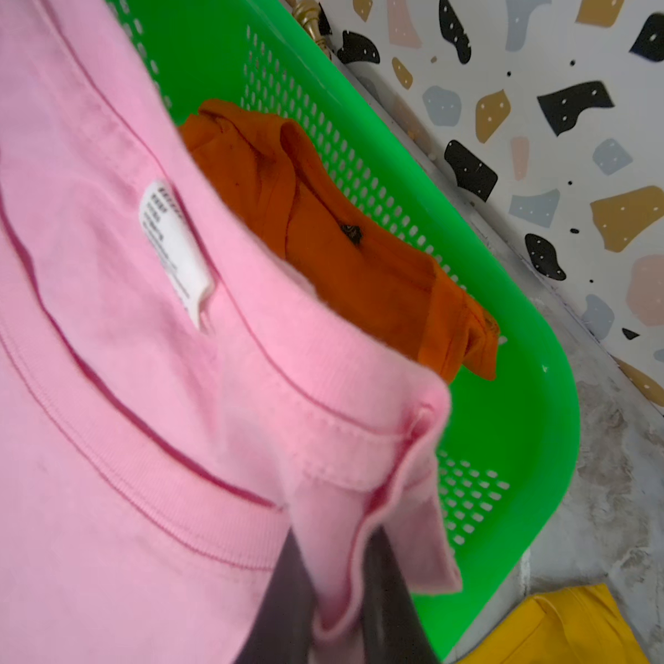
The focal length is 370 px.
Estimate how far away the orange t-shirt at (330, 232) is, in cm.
23.9
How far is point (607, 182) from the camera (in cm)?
26.3
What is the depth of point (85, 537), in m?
0.108
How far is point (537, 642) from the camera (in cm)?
25.5
